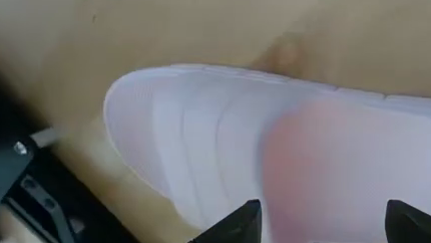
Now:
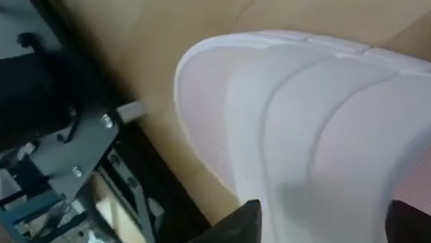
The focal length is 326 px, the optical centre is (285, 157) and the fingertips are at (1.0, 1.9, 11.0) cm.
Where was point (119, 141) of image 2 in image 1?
[34, 165]
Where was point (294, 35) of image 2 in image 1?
[195, 66]
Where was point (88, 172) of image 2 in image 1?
out of view
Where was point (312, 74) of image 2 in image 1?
[210, 92]
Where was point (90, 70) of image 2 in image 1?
out of view
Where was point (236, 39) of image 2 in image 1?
[154, 72]
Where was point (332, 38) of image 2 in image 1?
[221, 66]
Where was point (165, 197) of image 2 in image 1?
[85, 213]
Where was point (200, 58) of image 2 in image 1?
[127, 88]
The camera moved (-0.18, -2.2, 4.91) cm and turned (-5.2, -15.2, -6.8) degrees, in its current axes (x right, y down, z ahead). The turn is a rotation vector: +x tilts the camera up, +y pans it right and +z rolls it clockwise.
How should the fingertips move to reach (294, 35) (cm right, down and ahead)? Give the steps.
Same point in image 1: (195, 66)
Lens distortion: small
With the camera's turn undone = (195, 66) rotated by (5.2, 15.2, 6.8) degrees = (295, 32)
Parallax in y = 32 - 35 = -3 px, too small to triangulate
Depth by eye: about 12.0 cm
Right of the camera = (x - centre x) * depth / focal length = (294 - 285) * 12.0 / 326 = 0.3 cm
Down from the camera = (y - centre y) * depth / focal length = (35 - 157) * 12.0 / 326 = -4.5 cm
From the fingertips = (right, down, depth) - fingertips = (0.3, -4.5, 12.0) - (1.0, 1.9, 11.0) = (-0.7, -6.4, 1.0) cm
Is that point where the fingertips would close? no
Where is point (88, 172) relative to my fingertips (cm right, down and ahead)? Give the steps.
Same point in image 1: out of view, so can't triangulate
Depth by eye: about 22.7 cm
Right of the camera: about -13.9 cm
Down from the camera: about 1.1 cm
From the fingertips = (right, down, depth) - fingertips = (-13.9, 1.1, 22.7) - (1.0, 1.9, 11.0) = (-14.9, -0.8, 11.7) cm
Is that point where the fingertips would close? no
